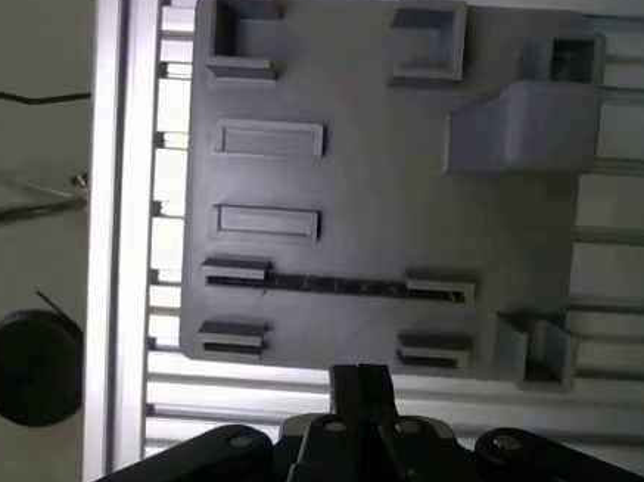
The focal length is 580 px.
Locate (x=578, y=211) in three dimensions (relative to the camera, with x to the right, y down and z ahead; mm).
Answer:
(144, -17, 329)

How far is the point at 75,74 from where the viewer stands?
1.088 metres

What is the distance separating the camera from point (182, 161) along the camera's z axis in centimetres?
32.7

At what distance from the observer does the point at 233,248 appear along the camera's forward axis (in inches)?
12.74

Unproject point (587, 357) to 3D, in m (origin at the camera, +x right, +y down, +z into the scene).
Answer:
(0.152, 0.067, 0.340)

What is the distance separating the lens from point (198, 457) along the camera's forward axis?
4.17 inches

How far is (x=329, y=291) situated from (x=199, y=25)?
0.535ft

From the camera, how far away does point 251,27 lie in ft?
1.025

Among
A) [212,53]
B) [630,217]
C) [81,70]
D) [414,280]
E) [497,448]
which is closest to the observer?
[497,448]

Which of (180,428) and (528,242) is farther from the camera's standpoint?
(180,428)

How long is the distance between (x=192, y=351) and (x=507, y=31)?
0.249 metres

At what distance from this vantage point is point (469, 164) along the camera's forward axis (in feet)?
0.861

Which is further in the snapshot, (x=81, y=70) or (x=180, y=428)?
(x=81, y=70)

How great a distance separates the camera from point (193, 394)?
13.56 inches

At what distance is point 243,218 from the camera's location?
0.318 m

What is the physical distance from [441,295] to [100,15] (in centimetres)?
24.5

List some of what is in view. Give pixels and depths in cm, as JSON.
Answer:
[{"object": "grey holder plate", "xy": [355, 186], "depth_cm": 32.1}]

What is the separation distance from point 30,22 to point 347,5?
3.271ft
